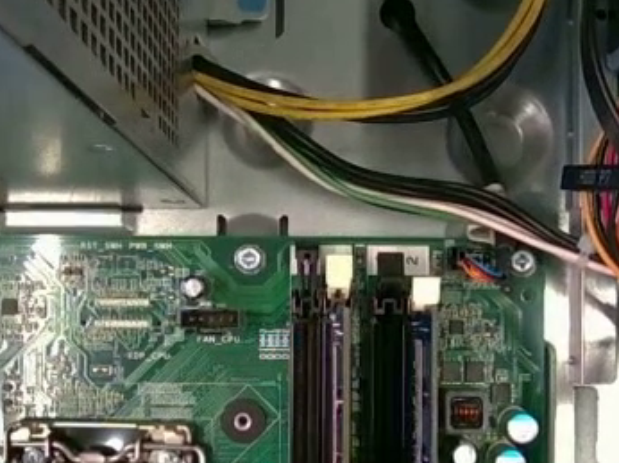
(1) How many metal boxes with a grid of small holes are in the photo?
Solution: One
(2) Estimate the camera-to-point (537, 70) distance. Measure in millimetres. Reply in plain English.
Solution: Close to 202mm.
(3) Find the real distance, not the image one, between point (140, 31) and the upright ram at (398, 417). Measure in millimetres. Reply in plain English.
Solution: I'd say 104mm.
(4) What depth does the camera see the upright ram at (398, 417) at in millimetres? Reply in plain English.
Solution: About 170mm.
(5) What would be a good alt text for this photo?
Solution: The inside of a computer case, with bundled wires running above a green circuit board.
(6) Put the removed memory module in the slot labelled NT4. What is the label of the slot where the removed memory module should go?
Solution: NT4
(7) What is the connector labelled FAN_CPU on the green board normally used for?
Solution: It is used to plug in the fan that cools the computer's processor.
